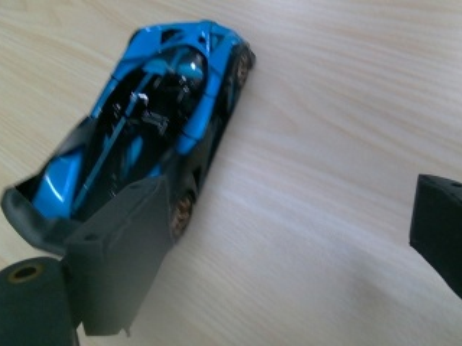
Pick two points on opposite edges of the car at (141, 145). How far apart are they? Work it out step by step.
True size ≈ 6.5 cm
Edges: (94, 106), (198, 191)
Size in the image = √((198 − 94)² + (191 − 106)²) = 134 px
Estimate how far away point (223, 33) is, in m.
0.171
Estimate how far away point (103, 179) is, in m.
0.134
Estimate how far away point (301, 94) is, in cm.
18.2
